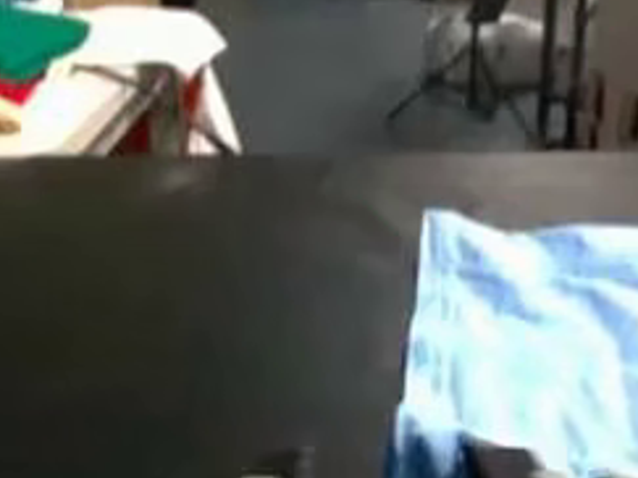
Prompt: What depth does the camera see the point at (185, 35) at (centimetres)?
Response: 101.6 centimetres.

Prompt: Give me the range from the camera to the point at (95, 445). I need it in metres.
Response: 0.311 metres.

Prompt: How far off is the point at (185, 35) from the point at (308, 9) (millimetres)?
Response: 4767 millimetres.

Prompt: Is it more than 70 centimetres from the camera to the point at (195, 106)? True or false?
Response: True.

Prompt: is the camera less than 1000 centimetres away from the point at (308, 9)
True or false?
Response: True.

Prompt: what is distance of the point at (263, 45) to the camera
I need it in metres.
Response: 4.715 metres.

